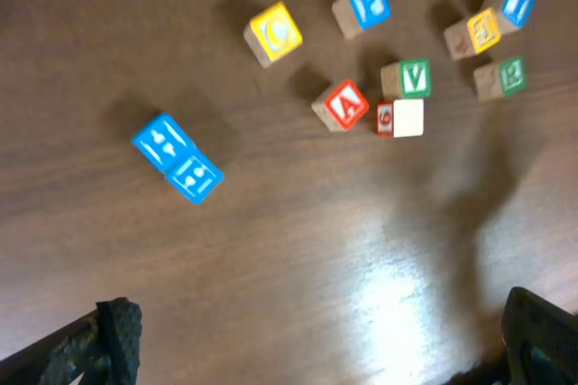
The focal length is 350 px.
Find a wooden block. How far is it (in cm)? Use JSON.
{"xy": [499, 76], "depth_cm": 33.3}
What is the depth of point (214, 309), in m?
0.303
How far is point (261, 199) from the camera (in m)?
0.302
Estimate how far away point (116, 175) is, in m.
0.261
